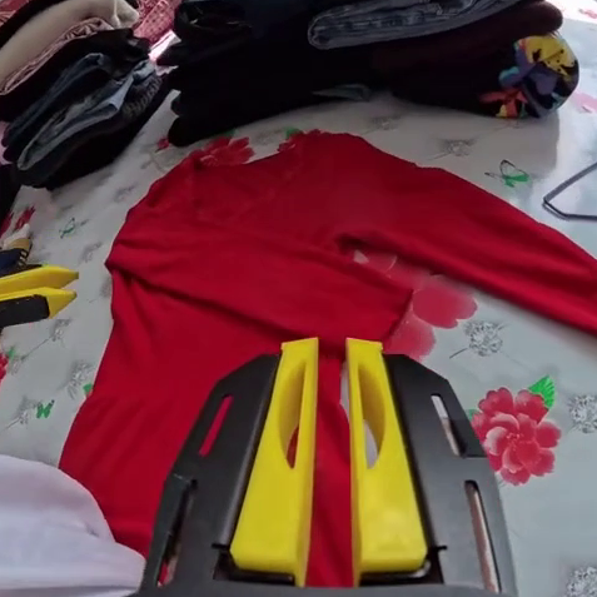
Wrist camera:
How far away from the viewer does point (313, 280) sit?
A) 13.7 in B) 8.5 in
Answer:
A
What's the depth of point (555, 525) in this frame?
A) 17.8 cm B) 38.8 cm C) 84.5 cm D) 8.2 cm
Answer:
A
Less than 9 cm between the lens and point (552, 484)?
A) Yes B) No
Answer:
B
